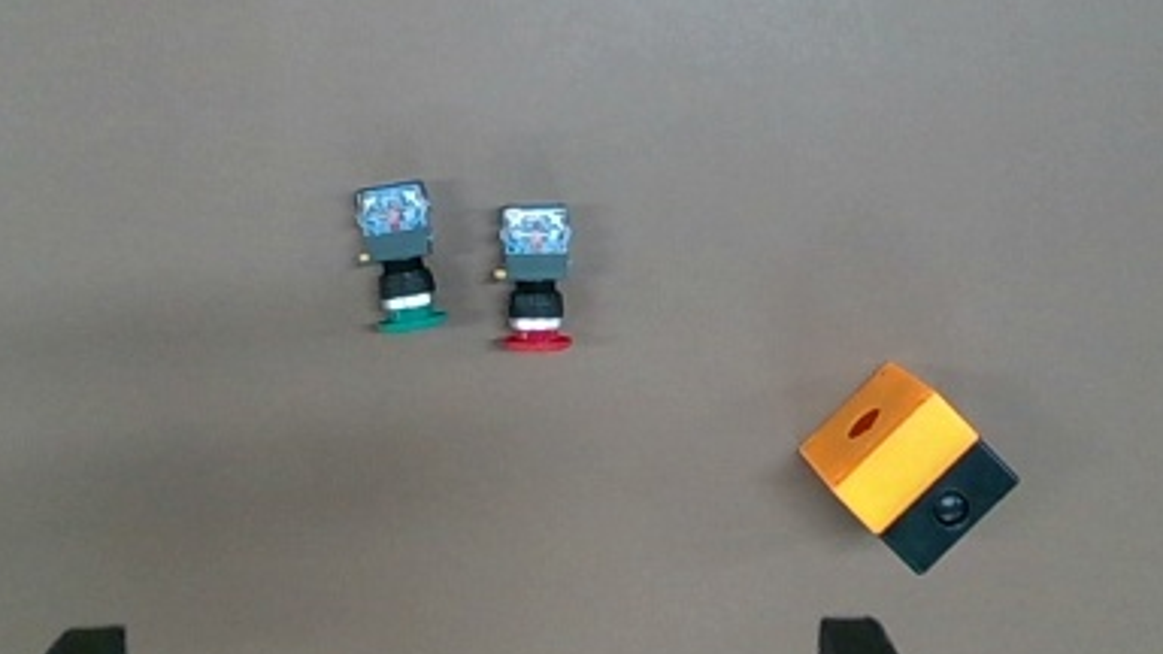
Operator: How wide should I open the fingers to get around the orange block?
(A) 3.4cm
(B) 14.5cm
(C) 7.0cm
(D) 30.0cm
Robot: (C) 7.0cm
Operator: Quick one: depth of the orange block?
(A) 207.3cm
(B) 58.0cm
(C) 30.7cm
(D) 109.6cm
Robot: (B) 58.0cm
